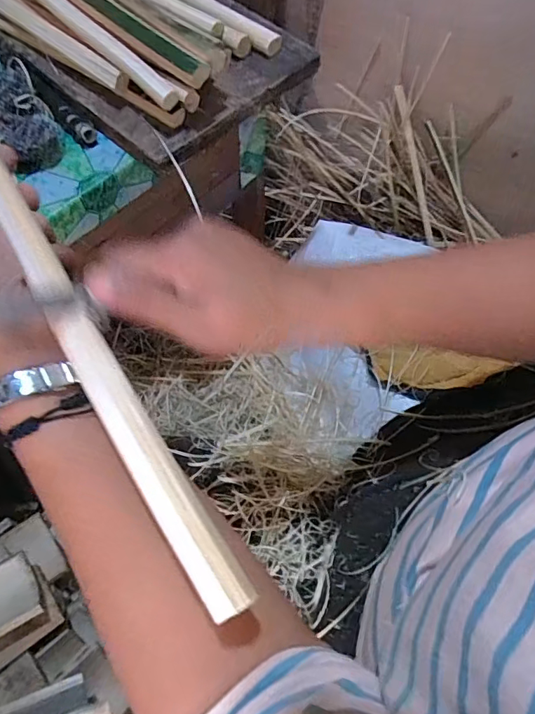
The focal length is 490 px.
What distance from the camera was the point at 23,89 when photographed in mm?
448

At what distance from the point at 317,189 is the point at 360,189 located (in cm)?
6.8

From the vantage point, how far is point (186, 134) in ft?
1.420

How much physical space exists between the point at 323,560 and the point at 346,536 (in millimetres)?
26

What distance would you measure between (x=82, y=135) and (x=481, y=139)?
0.574m

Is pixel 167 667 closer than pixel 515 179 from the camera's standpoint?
Yes

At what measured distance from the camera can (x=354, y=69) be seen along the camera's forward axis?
73.4 cm

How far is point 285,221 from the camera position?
836 millimetres

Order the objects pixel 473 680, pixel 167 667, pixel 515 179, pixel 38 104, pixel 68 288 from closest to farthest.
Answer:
pixel 473 680 < pixel 167 667 < pixel 68 288 < pixel 38 104 < pixel 515 179

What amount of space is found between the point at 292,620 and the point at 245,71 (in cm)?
46.6

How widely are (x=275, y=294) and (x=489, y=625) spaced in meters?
0.176

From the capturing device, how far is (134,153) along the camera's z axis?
0.435 meters

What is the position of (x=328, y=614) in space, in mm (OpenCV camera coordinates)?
(43, 184, 354)

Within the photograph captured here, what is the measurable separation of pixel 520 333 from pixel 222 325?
18.5 cm

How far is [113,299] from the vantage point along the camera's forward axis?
24.7 cm

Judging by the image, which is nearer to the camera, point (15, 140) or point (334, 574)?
point (334, 574)

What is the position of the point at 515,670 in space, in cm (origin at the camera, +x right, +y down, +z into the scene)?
(8.2, 10.4, 16.5)

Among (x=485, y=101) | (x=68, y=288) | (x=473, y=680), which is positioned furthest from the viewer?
(x=485, y=101)

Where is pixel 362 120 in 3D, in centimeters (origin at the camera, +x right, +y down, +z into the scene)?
(13.9, -34.7, 72.6)

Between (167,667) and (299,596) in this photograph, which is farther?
(299,596)

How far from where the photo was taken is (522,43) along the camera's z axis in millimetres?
639

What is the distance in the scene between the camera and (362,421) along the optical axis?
53.5cm

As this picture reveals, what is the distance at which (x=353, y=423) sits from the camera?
54.8 centimetres
